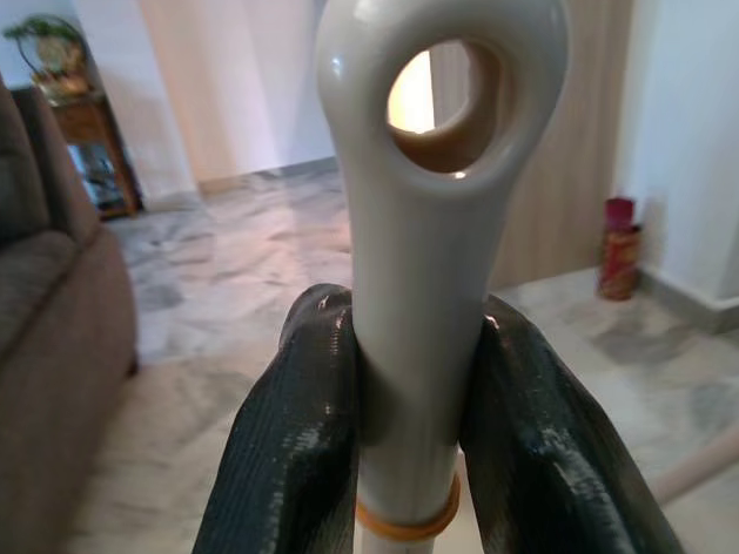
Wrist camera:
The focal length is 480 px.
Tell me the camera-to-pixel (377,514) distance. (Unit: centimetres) 9.5
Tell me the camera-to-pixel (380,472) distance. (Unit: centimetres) 8.7
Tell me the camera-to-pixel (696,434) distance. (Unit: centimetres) 94.1
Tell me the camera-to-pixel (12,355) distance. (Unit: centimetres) 80.8
